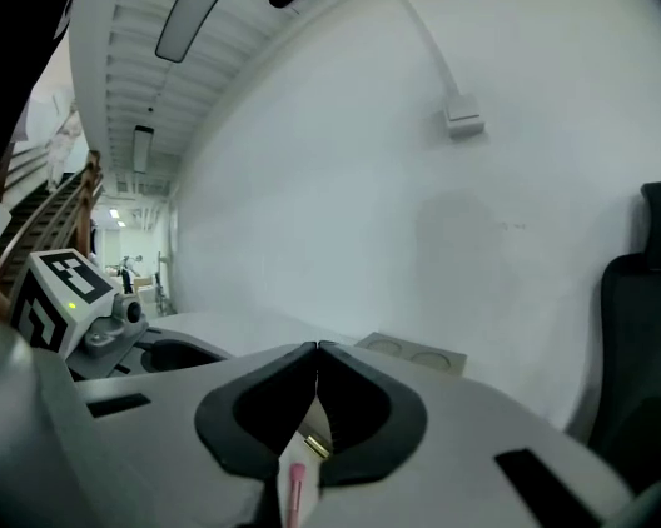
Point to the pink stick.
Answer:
[296, 489]

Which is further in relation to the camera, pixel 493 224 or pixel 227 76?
pixel 227 76

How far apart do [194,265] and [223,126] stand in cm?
121.8

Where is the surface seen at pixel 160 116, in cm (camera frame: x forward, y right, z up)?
(128.8, -194.4, 163.3)

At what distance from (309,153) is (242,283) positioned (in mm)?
713

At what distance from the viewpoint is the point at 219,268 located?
111.0 cm

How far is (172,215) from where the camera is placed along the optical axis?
2.27m

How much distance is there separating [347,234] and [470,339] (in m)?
0.42

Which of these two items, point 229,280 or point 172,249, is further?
point 172,249

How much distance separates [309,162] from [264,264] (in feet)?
1.53

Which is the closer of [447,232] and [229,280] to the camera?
[447,232]

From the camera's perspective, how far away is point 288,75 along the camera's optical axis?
2.157 ft

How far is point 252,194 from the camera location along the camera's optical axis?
846 mm

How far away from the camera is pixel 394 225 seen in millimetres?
461

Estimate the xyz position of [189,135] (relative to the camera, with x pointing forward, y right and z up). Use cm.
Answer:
(182.3, -191.8, 170.5)

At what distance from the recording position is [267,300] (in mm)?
804

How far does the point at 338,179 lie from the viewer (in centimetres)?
54.7

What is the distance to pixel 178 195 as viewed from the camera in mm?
2056
